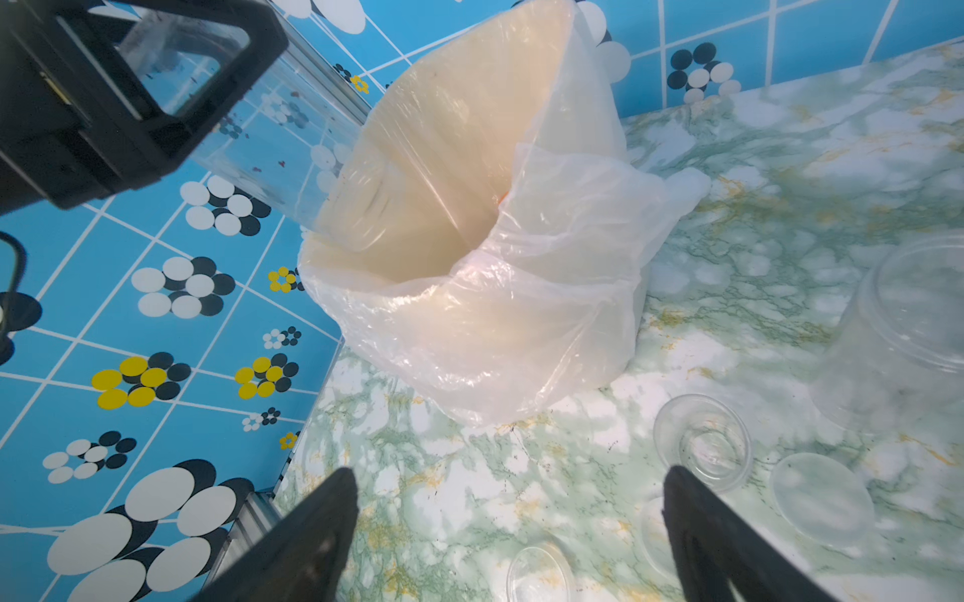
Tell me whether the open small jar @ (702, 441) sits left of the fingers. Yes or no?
No
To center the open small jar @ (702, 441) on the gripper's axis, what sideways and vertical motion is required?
Right: 17 centimeters; down: 15 centimeters.
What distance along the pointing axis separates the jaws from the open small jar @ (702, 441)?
Approximately 15 centimeters.
